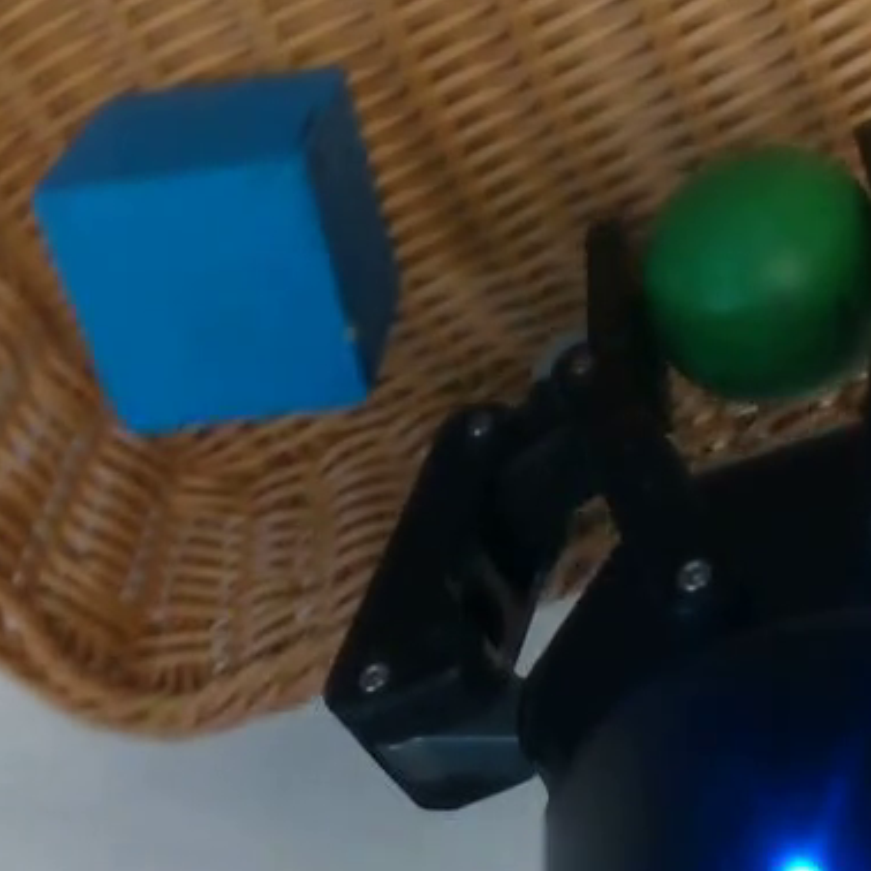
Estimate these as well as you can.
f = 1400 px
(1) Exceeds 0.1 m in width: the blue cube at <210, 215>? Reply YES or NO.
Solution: NO
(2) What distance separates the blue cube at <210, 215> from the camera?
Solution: 0.247 m
